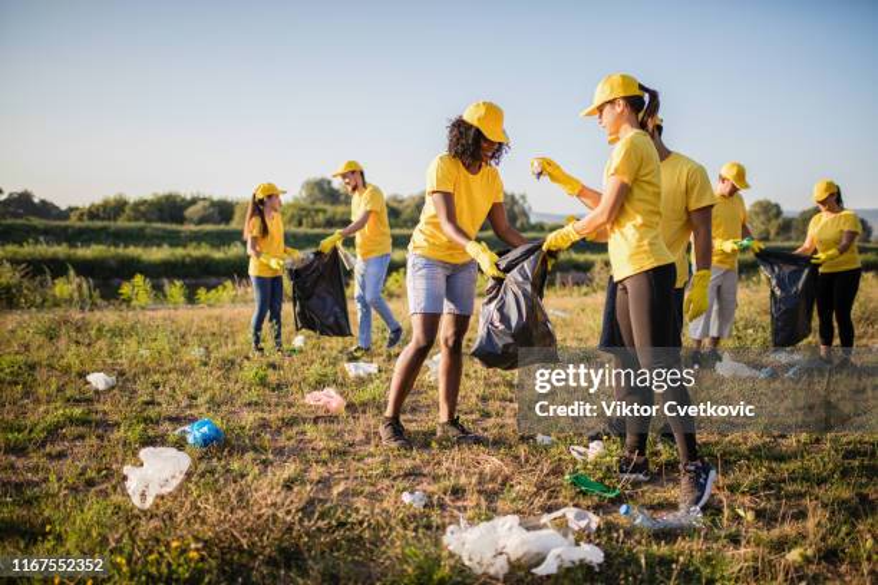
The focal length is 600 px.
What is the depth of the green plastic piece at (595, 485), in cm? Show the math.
Endpoints: (567, 476), (617, 497)
True size ≈ 25.5 cm
Size in the image = √((617 - 567)² + (497 - 476)²) = 54 px
Distance from the camera = focal length × true size / size in the image = 600 × 25.5 / 54 = 283.3 cm
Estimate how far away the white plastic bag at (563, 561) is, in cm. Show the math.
Endpoints: (531, 570), (604, 557)
True size ≈ 24.8 cm
Size in the image = √((604 - 531)² + (570 - 557)²) = 74 px
Distance from the camera = focal length × true size / size in the image = 600 × 24.8 / 74 = 201.1 cm
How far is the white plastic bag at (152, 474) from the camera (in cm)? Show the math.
Endpoints: (133, 504), (185, 452)
True size ≈ 31.7 cm
Size in the image = √((185 - 133)² + (504 - 452)²) = 74 px
Distance from the camera = focal length × true size / size in the image = 600 × 31.7 / 74 = 257.0 cm
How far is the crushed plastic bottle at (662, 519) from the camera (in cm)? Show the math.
Endpoints: (619, 513), (703, 521)
True size ≈ 34.6 cm
Size in the image = √((703 - 619)² + (521 - 513)²) = 84 px
Distance from the camera = focal length × true size / size in the image = 600 × 34.6 / 84 = 247.1 cm
